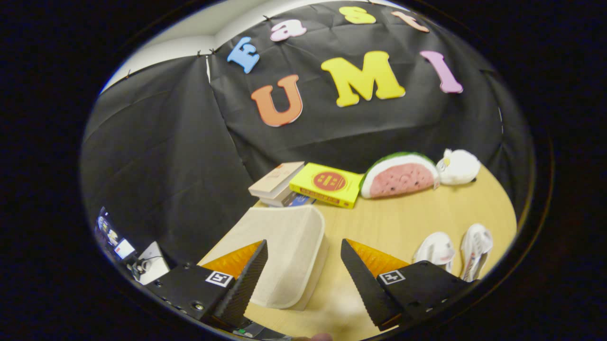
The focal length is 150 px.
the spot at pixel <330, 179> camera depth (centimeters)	59.5
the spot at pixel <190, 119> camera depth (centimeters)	71.6
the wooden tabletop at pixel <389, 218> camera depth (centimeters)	40.7
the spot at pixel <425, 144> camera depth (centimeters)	59.5
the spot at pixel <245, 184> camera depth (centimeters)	104.3
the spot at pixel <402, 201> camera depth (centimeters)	44.7
